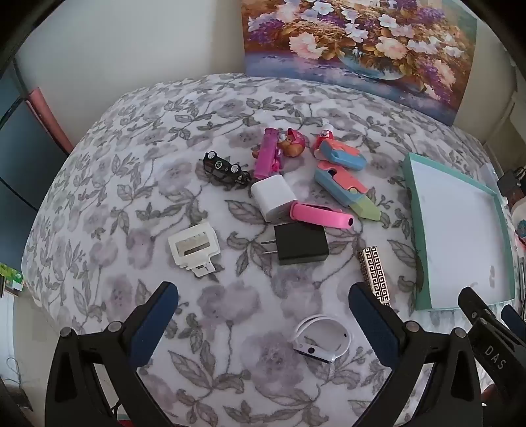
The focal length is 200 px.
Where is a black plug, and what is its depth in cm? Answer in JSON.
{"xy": [300, 243], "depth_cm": 19.6}
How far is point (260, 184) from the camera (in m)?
0.230
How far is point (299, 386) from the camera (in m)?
0.155
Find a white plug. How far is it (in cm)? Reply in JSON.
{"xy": [274, 196], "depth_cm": 22.2}
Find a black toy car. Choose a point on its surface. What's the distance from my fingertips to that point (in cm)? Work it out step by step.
Where the fingertips would meet: at (261, 278), depth: about 13.1 cm
Black toy car: at (225, 168), depth: about 24.2 cm
Forward = object depth - fingertip depth = 24.2 - 13.1 = 11.1 cm
Right of the fingertips: about -4.5 cm
Down from the fingertips: about -10.5 cm
Straight-line distance = sqrt(forward^2 + right^2 + down^2) = sqrt(11.1^2 + (-4.5)^2 + (-10.5)^2) = 15.9 cm
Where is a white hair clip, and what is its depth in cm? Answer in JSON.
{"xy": [194, 250], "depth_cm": 20.8}
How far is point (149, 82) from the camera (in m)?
0.493
